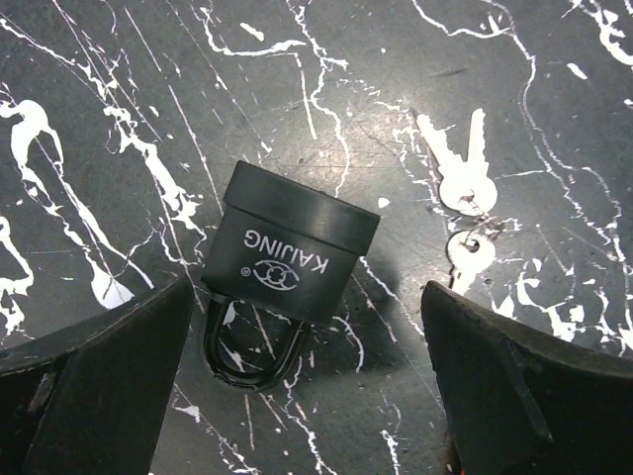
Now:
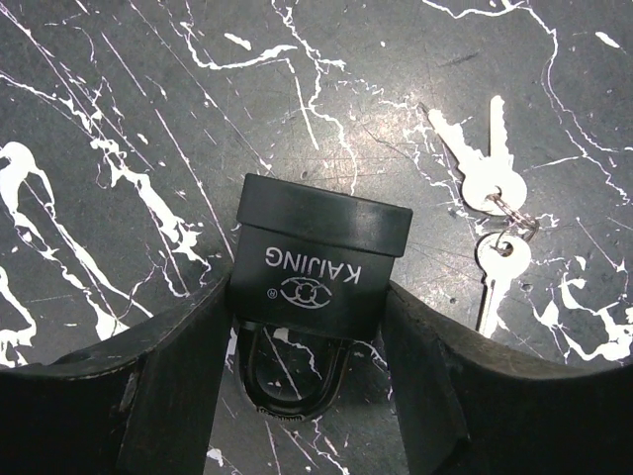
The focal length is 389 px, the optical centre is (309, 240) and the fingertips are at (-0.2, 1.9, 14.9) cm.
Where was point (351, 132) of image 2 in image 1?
[347, 126]
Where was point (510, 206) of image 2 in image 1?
[481, 208]
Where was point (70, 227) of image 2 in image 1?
[76, 186]
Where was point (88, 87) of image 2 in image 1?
[107, 57]
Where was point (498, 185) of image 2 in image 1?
[472, 188]
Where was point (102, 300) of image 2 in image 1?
[100, 258]
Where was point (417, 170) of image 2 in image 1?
[402, 168]
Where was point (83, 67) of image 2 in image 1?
[104, 38]
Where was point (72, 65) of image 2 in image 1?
[93, 34]
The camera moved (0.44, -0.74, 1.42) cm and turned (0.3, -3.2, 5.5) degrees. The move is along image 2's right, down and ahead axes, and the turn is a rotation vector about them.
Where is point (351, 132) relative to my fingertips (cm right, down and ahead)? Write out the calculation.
Same point in image 1: (347, 126)
Lens distortion: small
Without the rotation = (347, 126) rotated by (-0.3, 3.2, -5.5) degrees = (358, 123)
Disparity in y = 123 - 132 = -9 px, too small to triangulate
Depth by eye ≈ 14.8 cm
Right of the camera = (x - centre x) * depth / focal length = (351 - 309) * 14.8 / 389 = 1.6 cm
Down from the camera = (y - centre y) * depth / focal length = (132 - 240) * 14.8 / 389 = -4.1 cm
From the fingertips = (right, down, depth) - fingertips = (1.6, -4.1, 14.8) - (-0.2, 1.9, 14.9) = (1.8, -6.0, -0.1) cm
Would closing now pinch that exact spot? no
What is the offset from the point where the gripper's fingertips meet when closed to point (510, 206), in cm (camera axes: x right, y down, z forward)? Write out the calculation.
Same point in image 1: (481, 208)
Lens distortion: small
Without the rotation = (481, 208) rotated by (-0.3, 3.2, -5.5) degrees = (504, 191)
Disparity in y = 191 - 206 = -15 px
Pixels from centre = 191 - 240 = -49 px
Depth = (focal length * move down - pixels from centre * move ahead) / disparity = (389 * (-0.74) - (-49) * 1.42) / (-15) = (-287.86 - (-69.58)) / (-15) = -218.28 / (-15) = 14.6 cm
Right of the camera = (x - centre x) * depth / focal length = (510 - 309) * 14.6 / 389 = 7.5 cm
Down from the camera = (y - centre y) * depth / focal length = (206 - 240) * 14.6 / 389 = -1.3 cm
From the fingertips = (right, down, depth) - fingertips = (7.5, -1.3, 14.6) - (-0.2, 1.9, 14.9) = (7.7, -3.2, -0.3) cm
Would closing now pinch that exact spot? no
